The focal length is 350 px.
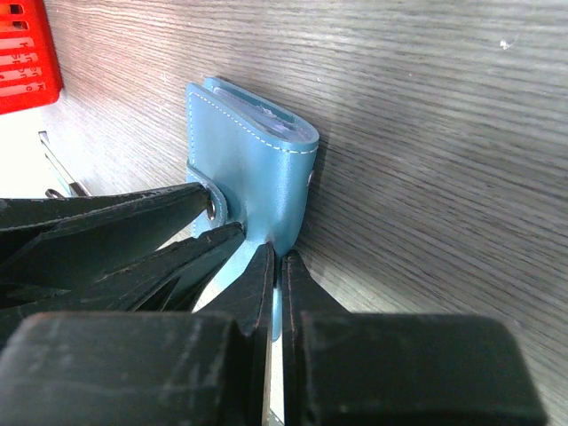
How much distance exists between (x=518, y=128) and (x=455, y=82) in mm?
18

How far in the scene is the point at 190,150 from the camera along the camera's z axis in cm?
16.4

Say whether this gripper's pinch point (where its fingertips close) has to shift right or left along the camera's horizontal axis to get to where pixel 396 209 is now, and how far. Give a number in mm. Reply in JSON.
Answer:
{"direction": "right", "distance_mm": 38}

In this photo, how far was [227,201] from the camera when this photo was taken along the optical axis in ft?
0.501

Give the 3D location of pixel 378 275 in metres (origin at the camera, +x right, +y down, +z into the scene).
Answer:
(0.033, 0.023, 0.124)

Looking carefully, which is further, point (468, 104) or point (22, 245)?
point (22, 245)

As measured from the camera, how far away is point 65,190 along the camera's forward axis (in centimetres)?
60.4

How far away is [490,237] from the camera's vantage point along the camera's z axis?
0.298ft

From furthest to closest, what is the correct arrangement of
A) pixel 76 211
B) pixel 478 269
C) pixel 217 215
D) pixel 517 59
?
pixel 217 215, pixel 76 211, pixel 478 269, pixel 517 59

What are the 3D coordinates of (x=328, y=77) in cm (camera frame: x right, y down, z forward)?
(1.4, -4.4, 11.4)

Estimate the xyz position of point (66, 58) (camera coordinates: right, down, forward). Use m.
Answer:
(-0.219, -0.154, 0.343)

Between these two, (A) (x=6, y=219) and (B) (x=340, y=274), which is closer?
(A) (x=6, y=219)

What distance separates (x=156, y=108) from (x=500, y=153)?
0.654 ft

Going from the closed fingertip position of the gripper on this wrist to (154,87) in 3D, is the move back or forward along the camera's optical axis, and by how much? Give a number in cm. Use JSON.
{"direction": "forward", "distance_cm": 6.4}

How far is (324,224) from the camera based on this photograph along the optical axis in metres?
0.138

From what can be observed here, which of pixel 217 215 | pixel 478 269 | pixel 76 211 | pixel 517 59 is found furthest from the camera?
pixel 217 215

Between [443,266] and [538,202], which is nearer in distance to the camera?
[538,202]

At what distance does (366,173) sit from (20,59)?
397 mm

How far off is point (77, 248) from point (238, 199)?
6.1cm

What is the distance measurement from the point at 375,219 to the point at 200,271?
2.74 inches

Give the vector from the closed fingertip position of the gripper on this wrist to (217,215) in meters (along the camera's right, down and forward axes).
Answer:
(-0.027, -0.017, 0.007)

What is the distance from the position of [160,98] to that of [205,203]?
0.092 m

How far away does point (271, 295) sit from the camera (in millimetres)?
95

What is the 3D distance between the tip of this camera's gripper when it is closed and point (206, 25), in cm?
10.7

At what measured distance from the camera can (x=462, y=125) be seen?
0.087 meters

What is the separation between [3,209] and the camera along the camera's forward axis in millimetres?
106

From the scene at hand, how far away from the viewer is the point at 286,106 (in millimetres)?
133
